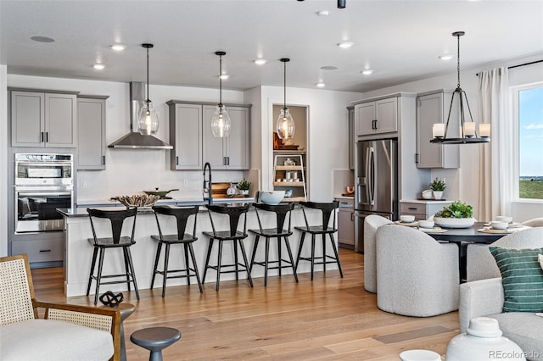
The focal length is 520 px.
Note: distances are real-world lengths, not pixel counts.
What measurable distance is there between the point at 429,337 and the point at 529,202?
331 centimetres

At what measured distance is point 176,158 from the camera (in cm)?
813

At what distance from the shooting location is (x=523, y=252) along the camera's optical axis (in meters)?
3.13

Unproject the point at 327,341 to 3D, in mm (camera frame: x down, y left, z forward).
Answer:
(1159, -398, 3740)

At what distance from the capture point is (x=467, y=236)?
4285mm

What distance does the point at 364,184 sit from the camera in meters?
7.97

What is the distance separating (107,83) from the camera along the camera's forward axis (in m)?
7.92

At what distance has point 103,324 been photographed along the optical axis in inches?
106

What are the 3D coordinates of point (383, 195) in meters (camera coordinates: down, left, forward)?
(0.22, -1.63, 7.64)

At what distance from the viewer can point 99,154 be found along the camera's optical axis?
7.63m

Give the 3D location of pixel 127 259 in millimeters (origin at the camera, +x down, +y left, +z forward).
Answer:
(793, 1438, 5215)

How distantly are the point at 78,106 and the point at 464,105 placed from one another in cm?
543

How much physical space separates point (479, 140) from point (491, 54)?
5.92 ft

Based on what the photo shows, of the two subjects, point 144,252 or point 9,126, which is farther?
point 9,126

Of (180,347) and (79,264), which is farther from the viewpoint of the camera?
(79,264)

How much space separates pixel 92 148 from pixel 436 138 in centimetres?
487

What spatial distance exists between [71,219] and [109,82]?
10.8ft

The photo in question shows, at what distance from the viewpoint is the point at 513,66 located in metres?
6.47

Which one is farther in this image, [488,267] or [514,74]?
[514,74]

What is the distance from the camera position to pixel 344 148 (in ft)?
29.9

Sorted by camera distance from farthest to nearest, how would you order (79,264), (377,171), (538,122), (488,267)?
(377,171) → (538,122) → (79,264) → (488,267)

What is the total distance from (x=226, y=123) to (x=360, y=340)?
3.05 metres

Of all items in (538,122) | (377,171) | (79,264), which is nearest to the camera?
(79,264)
